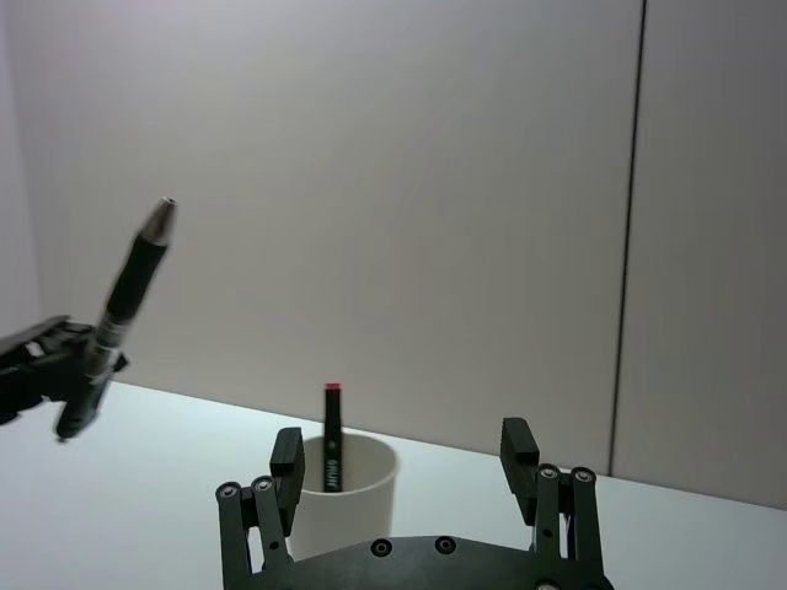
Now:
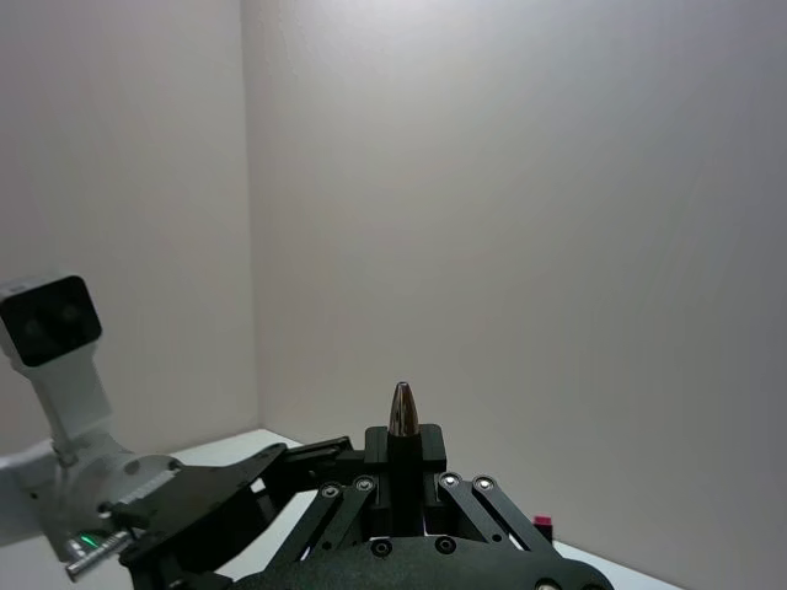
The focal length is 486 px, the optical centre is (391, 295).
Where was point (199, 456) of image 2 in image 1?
out of view
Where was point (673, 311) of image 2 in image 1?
[447, 220]
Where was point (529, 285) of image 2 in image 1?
[331, 200]
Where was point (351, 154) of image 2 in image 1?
[145, 57]
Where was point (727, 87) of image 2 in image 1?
[489, 28]
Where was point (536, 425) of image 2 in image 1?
[339, 329]
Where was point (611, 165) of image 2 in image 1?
[401, 89]
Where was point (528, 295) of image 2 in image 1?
[330, 210]
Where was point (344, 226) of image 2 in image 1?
[142, 139]
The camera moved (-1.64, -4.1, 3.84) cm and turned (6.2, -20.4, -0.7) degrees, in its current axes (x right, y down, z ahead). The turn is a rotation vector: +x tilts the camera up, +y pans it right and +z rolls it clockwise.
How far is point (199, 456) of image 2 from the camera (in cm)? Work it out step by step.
In image 1: out of view, so can't triangulate
Estimated depth ≈ 86.8 cm
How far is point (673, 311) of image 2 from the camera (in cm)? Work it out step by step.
In image 1: (447, 220)
Lens distortion: small
With the camera's turn undone = (447, 220) rotated by (-6.2, 20.4, 0.7) degrees = (637, 270)
Disparity in y = 270 - 311 = -41 px
Pixels from centre = 270 - 295 = -25 px
Depth = (focal length · move down - pixels from centre · move ahead) / disparity = (486 · (-4.1) - (-25) · 3.84) / (-41) = (-1992.6 - (-96)) / (-41) = -1896.6 / (-41) = 46.3 cm
